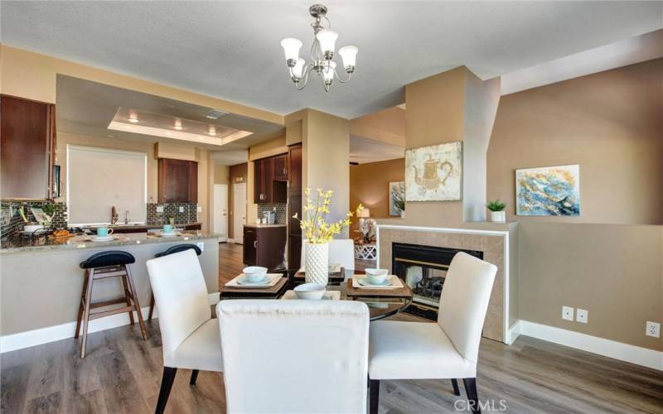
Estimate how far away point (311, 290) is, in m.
1.521
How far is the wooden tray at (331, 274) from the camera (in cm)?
206.2
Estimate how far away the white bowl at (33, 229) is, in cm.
332.6
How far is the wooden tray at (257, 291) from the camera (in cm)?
168.3
